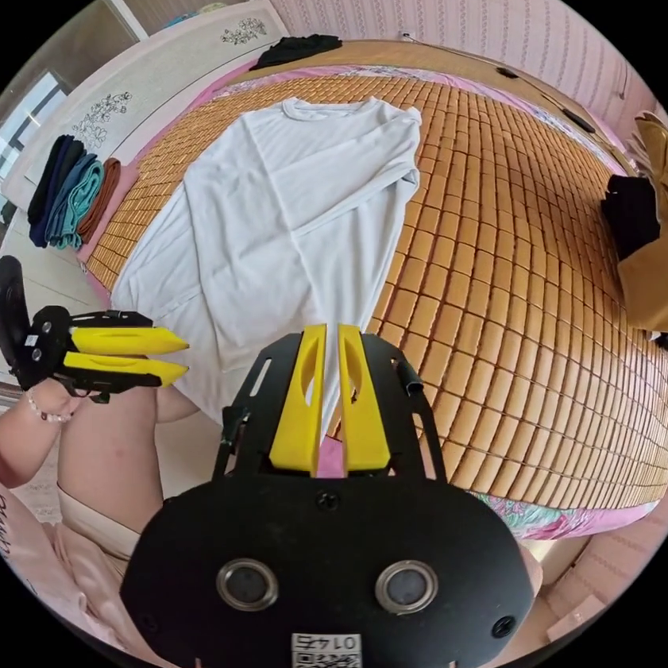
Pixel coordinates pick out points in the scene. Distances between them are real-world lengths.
Distance between the spot at pixel (380,376) and the spot at pixel (391,231) please -> roughly 19.1 cm
If I'm looking through this camera, how far away is the spot at pixel (224,381)? -> The spot at pixel (224,381) sits about 23.1 cm away.
distance from camera to the spot at pixel (384,162)? -> It's about 26.2 cm away.
Camera-to-spot at pixel (143,306) range? -> The camera is 27.5 cm from the spot at pixel (143,306).
Distance of the spot at pixel (380,376) from the lens? -> Roughly 8.7 cm.
i need the depth for the spot at pixel (474,278) -> Estimated at 21.7 cm.
Need the farther of the spot at pixel (391,231) and the spot at pixel (383,152) from the camera. -> The spot at pixel (383,152) is farther.
